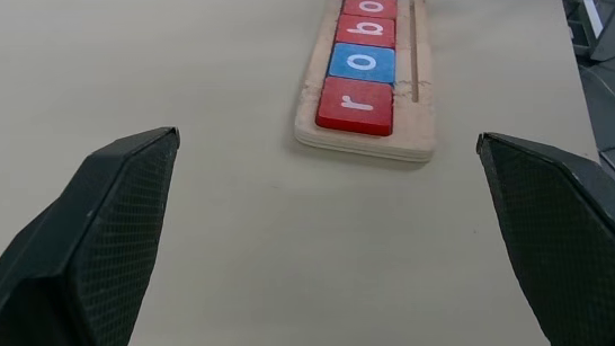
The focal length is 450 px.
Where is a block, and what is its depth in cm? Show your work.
Pixel: (351, 105)
Edge pixels: (320, 101), (392, 111)
Span in pixels = sqrt((392 - 320)^2 + (111 - 101)^2) = 73 px
Actual span ≈ 3.2 cm
Depth = focal length * actual span / span in pixels = 450 * 3.2 / 73 = 19.7 cm
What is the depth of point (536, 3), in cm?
30.8
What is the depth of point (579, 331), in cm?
6.6
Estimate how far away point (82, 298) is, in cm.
5.8
